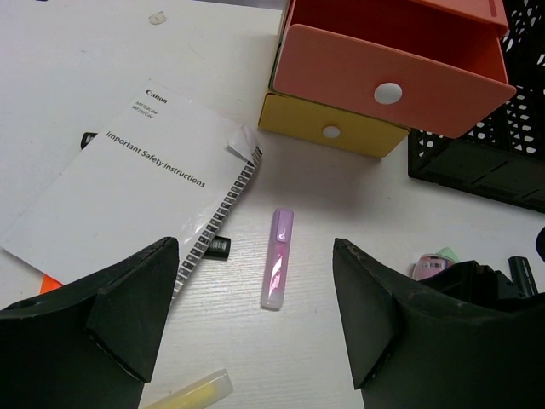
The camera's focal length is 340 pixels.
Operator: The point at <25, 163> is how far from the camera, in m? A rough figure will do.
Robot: 0.38m
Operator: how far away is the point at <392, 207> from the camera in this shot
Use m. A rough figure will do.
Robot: 0.45m
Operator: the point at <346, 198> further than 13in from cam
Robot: Yes
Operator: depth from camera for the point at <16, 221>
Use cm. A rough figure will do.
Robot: 34cm
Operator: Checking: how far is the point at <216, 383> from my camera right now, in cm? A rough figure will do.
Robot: 32cm
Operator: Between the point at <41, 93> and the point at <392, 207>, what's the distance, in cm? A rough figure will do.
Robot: 48cm
